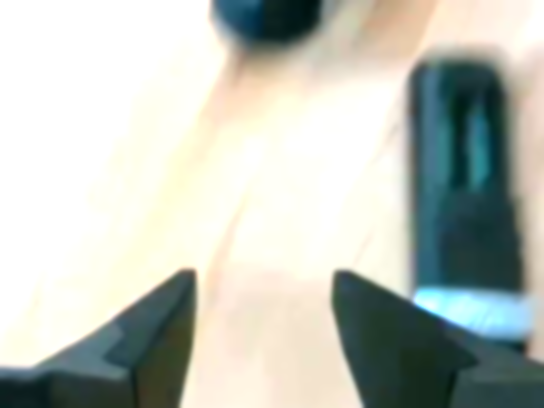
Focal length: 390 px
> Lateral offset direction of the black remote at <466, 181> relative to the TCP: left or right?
right
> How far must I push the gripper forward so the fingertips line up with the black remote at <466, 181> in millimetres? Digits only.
62
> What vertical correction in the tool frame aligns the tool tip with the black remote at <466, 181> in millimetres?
15 up
